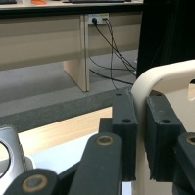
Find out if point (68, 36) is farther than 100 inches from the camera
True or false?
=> false
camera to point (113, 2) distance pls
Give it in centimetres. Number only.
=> 158.7
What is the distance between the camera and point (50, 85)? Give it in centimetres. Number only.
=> 210.5
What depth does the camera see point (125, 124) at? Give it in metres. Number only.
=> 0.079
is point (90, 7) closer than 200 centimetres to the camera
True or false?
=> true
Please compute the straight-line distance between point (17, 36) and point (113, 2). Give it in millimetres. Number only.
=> 737
